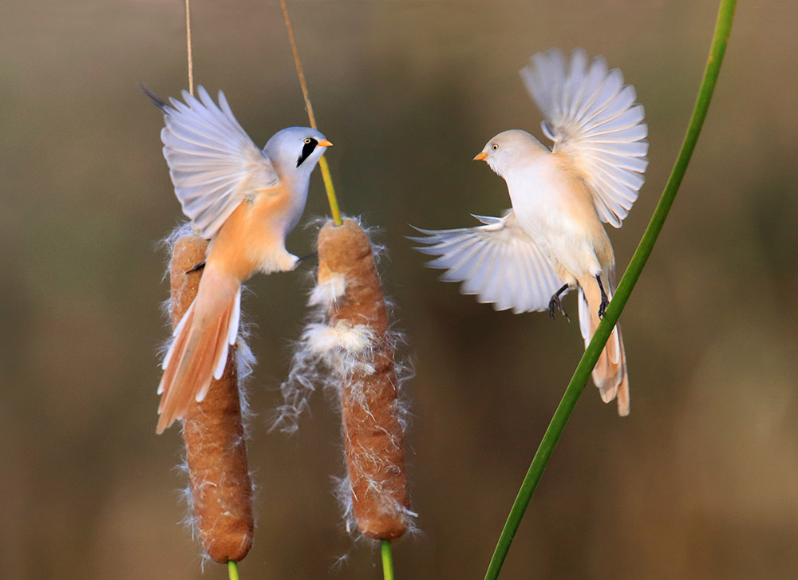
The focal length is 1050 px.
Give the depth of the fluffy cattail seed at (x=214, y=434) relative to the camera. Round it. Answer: 0.45 m
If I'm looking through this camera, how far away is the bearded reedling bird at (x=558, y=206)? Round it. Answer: 0.47 m
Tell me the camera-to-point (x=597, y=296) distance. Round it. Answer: 0.48 m
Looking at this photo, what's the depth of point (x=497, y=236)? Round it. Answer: 0.50 m
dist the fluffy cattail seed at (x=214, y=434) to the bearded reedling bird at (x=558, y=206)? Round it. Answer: 0.18 m
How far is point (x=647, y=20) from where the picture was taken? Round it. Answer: 0.62 m
